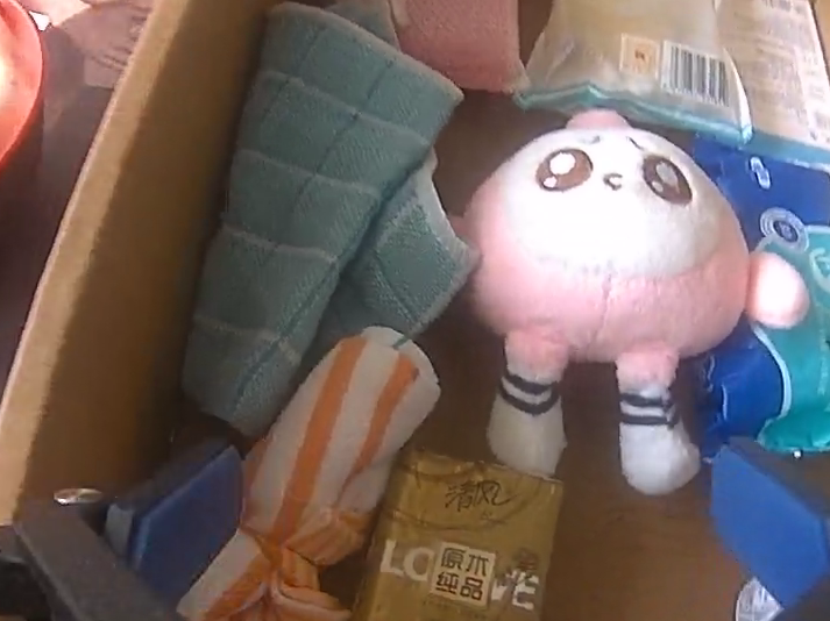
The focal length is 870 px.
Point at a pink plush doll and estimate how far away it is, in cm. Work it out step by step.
Pixel: (619, 248)
Opposite edges: (500, 462), (698, 164)
Span in the image = sqrt((698 - 500)^2 + (462 - 164)^2) = 358 px
True span ≈ 11.5 cm
Distance = focal length * true span / span in the image = 870 * 11.5 / 358 = 27.9 cm
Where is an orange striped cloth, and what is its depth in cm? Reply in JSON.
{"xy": [305, 502], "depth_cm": 22.6}
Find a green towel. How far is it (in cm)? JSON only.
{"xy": [305, 213], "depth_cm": 26.9}
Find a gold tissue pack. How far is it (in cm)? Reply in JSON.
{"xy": [456, 572], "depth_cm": 23.9}
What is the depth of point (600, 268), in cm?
25.6
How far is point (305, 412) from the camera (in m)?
0.237
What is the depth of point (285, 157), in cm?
28.2
